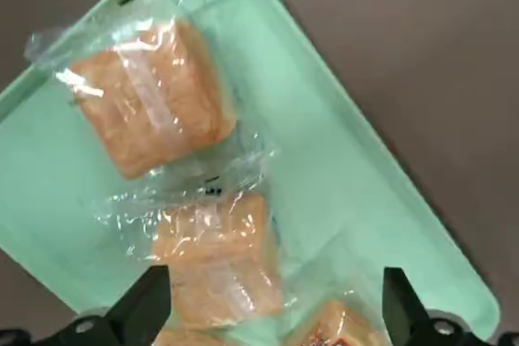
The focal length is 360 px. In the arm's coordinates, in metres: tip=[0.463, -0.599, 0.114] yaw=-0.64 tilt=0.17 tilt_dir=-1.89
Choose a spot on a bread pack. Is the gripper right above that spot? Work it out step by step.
Bread pack: pixel (150, 95)
Going straight down, the gripper lands at: (280, 179)
Gap right in the picture: about -0.070 m
Gap up in the picture: about 0.067 m
Picture right, in the arm's axes = (cos(yaw), sin(yaw)) = (cos(-0.64), sin(-0.64)) = (0.802, -0.597)
Picture up, in the arm's axes = (-sin(yaw), cos(yaw)) = (0.597, 0.802)
Move = gap right * picture right + gap up * picture up = -0.070 * (0.802, -0.597) + 0.067 * (0.597, 0.802) = (-0.016, 0.096) m
Goal = tip + move = (0.463, -0.599) + (-0.016, 0.096) = (0.447, -0.503) m
Distance to move = sqrt((-0.016)^2 + 0.096^2) = 0.097 m
Lined up (within 0.02 m)? 0.097 >= 0.02, so no
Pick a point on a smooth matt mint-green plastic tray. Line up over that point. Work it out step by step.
Smooth matt mint-green plastic tray: pixel (337, 180)
Going straight down, the gripper lands at: (280, 179)
Gap right in the picture: about 0.042 m
Gap up in the picture: about -0.003 m
Picture right, in the arm's axes = (cos(yaw), sin(yaw)) = (cos(-0.64), sin(-0.64)) = (0.802, -0.597)
Picture up, in the arm's axes = (-sin(yaw), cos(yaw)) = (0.597, 0.802)
Move = gap right * picture right + gap up * picture up = 0.042 * (0.802, -0.597) + (-0.003) * (0.597, 0.802) = (0.032, -0.027) m
Goal = tip + move = (0.463, -0.599) + (0.032, -0.027) = (0.495, -0.626) m
Distance to move = sqrt(0.032^2 + (-0.027)^2) = 0.042 m
Lined up before the move (within 0.02 m)? 0.042 >= 0.02, so no
